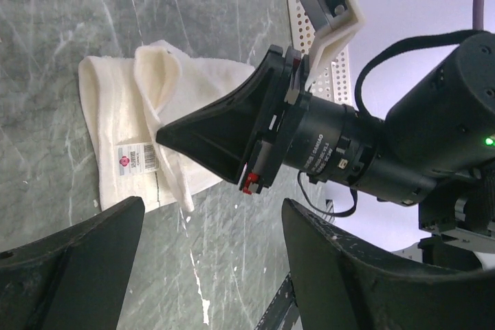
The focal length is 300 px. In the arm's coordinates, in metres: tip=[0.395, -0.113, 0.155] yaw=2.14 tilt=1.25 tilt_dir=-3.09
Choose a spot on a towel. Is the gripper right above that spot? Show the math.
Towel: pixel (141, 91)
Going straight down, the gripper lands at: (58, 196)
Error right in the image ≈ 0.050 m
Error up in the image ≈ 0.094 m
Image right, in the arm's axes = (cos(yaw), sin(yaw)) = (cos(2.14), sin(2.14)) = (-0.539, 0.842)
Image up, in the arm's axes = (-sin(yaw), cos(yaw)) = (-0.842, -0.539)
Move = error right * image right + error up * image up = 0.050 * (-0.539, 0.842) + 0.094 * (-0.842, -0.539) = (-0.106, -0.009) m
New position = tip + move = (0.395, -0.113) + (-0.106, -0.009) = (0.289, -0.122) m
Distance to move = sqrt((-0.106)^2 + (-0.009)^2) = 0.106 m
Lined up (within 0.02 m)? 0.106 >= 0.02, so no
